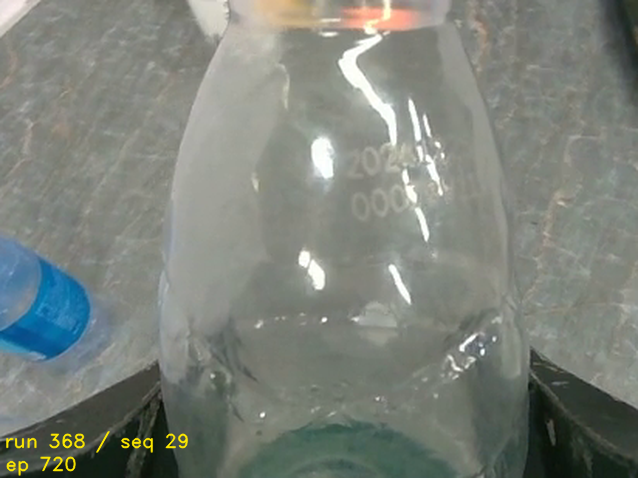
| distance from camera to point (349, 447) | 7.7 cm. |
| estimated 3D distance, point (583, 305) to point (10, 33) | 59.7 cm. |
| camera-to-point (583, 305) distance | 43.3 cm. |
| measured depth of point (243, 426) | 8.0 cm. |
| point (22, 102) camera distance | 58.8 cm. |
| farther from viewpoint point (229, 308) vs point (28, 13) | Point (28, 13). |
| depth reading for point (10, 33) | 63.0 cm. |
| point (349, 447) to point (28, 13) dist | 68.6 cm. |
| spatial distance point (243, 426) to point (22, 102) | 59.3 cm. |
